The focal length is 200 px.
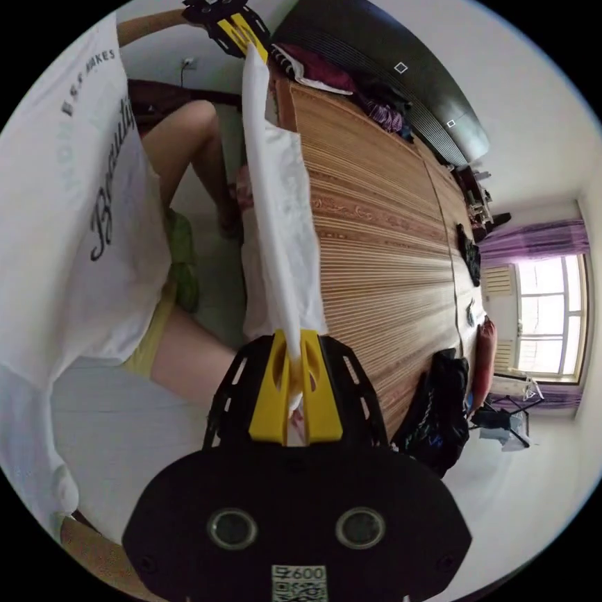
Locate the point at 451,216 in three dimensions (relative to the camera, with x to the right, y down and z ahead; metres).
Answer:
(1.362, -0.771, 1.380)

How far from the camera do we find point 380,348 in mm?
755

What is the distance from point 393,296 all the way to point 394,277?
3.44 inches

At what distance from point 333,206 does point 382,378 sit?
0.707m

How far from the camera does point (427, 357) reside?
93.5cm

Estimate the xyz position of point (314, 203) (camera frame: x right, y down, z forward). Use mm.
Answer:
(49, -337, 630)

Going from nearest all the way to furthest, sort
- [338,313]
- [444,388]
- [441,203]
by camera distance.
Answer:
[338,313], [444,388], [441,203]

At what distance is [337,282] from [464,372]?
3.273 ft

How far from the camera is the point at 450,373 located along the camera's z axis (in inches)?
34.83

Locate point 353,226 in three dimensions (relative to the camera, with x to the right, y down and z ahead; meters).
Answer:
(0.207, -0.290, 0.724)

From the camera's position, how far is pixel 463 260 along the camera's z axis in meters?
1.423

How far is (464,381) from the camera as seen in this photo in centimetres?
84.2

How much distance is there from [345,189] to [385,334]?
0.615 metres

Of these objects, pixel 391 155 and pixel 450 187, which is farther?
pixel 450 187

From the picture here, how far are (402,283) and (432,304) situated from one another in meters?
0.344

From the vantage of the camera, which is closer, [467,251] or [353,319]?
[353,319]

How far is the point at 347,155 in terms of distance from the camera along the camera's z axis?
756 millimetres

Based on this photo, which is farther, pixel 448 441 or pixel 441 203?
pixel 441 203

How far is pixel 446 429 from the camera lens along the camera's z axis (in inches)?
30.30

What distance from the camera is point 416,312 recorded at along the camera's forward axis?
907 millimetres

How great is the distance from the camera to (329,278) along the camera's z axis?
25.64 inches

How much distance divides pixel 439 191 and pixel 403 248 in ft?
3.436

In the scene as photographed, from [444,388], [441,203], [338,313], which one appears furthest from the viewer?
[441,203]
